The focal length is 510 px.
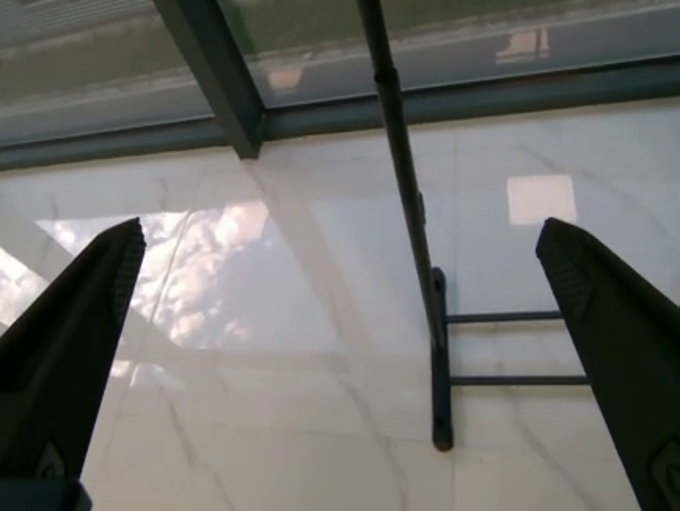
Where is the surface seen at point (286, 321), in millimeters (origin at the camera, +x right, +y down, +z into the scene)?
(-132, 161, 1251)

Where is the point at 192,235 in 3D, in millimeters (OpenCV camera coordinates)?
(-430, -60, 1464)

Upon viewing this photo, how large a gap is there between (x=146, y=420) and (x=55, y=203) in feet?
2.95

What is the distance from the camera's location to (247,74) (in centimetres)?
146.6

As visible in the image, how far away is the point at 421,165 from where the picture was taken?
1395mm

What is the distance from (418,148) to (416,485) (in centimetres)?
85.1

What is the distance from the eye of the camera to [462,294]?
1.19 meters

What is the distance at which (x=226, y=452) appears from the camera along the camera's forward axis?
1.11 meters

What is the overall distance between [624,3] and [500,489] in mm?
1143

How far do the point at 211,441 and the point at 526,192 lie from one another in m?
0.95

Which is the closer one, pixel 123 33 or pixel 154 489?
pixel 154 489

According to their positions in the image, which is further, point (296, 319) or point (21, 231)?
point (21, 231)

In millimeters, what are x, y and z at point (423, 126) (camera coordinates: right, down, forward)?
(233, -365, 1468)

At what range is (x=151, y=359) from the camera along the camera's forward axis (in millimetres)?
1277

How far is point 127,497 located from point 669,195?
138.6 cm

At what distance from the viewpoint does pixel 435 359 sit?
107.9 cm

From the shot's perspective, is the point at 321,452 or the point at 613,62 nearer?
the point at 321,452

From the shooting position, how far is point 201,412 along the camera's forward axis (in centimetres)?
117.1

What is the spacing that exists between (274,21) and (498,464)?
3.881ft

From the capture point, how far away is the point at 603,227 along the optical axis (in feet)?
3.91

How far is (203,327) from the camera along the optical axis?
4.240ft
